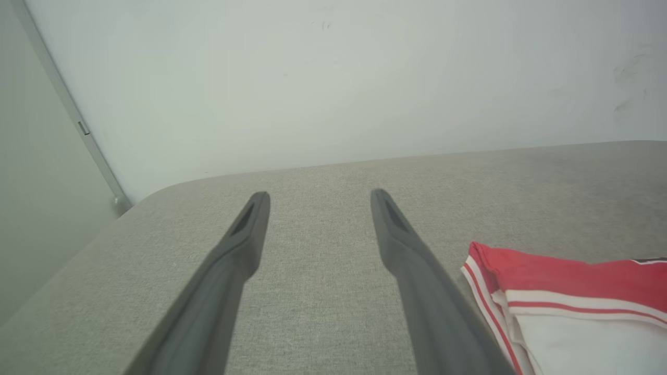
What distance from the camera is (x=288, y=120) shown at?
0.652 metres

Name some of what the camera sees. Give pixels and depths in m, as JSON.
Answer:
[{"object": "garment", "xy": [573, 297], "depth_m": 0.177}]

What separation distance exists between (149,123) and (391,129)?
0.636m

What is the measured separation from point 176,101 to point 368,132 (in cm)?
49.4

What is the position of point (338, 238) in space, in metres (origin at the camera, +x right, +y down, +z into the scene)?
(0.007, 0.070, 0.299)

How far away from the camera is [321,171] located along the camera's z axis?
18.82 inches

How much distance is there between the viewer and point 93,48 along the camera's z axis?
1.879ft

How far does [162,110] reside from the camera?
0.646 m

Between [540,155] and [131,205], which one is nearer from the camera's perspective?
[540,155]

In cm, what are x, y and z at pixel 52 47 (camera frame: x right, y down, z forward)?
(-67.8, -32.0, 56.9)

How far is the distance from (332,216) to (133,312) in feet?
0.762

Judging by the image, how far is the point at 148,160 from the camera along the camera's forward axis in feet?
2.362

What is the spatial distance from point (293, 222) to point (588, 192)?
0.388 meters

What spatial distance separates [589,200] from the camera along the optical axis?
1.002ft

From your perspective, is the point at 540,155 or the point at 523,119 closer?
the point at 540,155

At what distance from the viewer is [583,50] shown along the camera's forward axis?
0.563 m

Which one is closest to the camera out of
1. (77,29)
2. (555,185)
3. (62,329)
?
(62,329)

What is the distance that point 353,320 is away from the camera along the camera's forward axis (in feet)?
0.704
